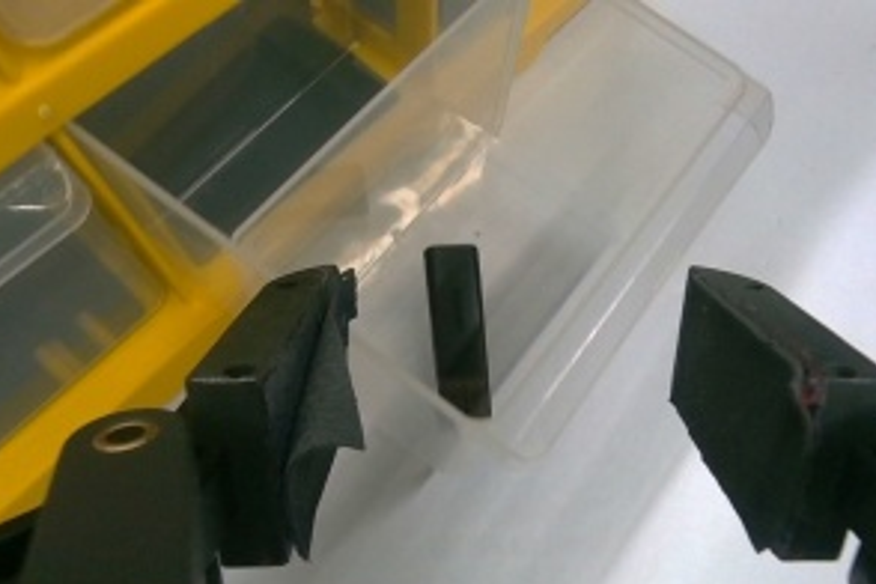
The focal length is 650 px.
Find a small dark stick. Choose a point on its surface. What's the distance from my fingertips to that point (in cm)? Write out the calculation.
Where the fingertips would meet: pixel (508, 330), depth ≈ 10.8 cm
Small dark stick: pixel (454, 296), depth ≈ 21.1 cm
Forward = object depth - fingertip depth = 21.1 - 10.8 = 10.3 cm
Right of the fingertips ≈ -1.3 cm
Down from the fingertips ≈ -1.6 cm
Straight-line distance = √(forward² + right² + down²) = √(10.3² + (-1.3)² + (-1.6)²) = 10.5 cm
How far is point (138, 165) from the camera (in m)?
0.227
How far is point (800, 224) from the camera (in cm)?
27.3
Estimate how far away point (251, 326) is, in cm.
9.1
